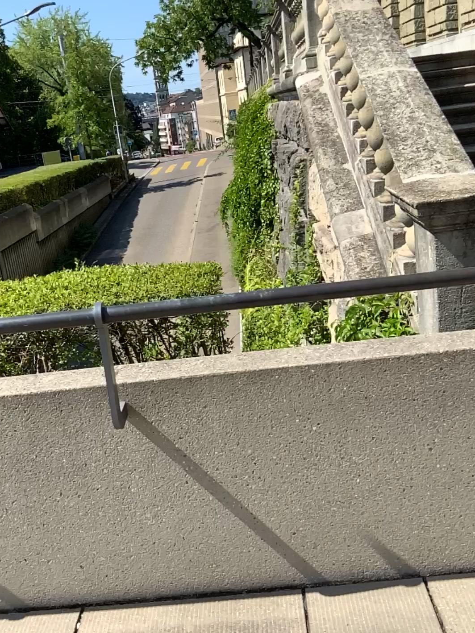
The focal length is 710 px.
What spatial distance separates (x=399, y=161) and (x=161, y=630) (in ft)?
7.75

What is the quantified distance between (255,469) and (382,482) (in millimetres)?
412

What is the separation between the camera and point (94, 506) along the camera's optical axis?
2.34m

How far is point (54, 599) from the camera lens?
2.44 m

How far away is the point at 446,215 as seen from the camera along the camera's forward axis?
9.70 ft

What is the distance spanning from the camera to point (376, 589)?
92.2 inches

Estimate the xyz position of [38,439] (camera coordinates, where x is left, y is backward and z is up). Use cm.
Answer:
(63, -226, -39)

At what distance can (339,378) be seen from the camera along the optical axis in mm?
2225

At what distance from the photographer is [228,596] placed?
2.39 meters

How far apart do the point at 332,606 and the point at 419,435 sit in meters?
0.60

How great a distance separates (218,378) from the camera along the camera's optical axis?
7.26 feet

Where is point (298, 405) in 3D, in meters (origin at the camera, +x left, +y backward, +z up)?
(-0.19, -2.25, -0.28)

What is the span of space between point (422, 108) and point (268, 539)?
2.41 metres

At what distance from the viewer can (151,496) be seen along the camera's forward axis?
2.33 m

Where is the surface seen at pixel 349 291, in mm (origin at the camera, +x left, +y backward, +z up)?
(-303, -1939, 67)

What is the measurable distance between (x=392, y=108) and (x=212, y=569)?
8.27ft

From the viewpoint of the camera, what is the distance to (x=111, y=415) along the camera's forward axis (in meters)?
2.25
